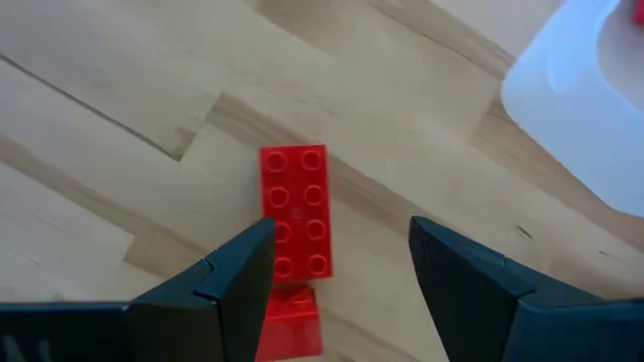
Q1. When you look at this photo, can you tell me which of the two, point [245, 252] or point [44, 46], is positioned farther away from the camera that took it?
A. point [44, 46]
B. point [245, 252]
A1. A

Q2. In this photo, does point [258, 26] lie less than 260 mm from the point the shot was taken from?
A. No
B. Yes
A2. B

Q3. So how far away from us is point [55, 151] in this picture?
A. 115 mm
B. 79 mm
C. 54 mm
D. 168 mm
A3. D

